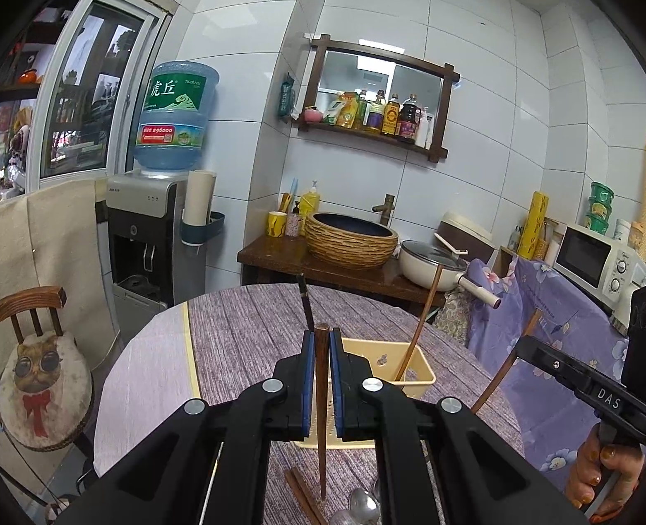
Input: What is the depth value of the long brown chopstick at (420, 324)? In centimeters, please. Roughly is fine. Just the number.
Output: 29
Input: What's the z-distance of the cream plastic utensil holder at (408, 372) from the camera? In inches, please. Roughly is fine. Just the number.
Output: 11
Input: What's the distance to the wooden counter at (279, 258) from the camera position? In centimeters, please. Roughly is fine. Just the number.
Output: 92
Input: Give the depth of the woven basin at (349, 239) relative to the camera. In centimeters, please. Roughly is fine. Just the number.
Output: 86
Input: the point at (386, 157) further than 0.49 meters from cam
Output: yes
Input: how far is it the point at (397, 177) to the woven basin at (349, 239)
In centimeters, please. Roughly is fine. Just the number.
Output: 54
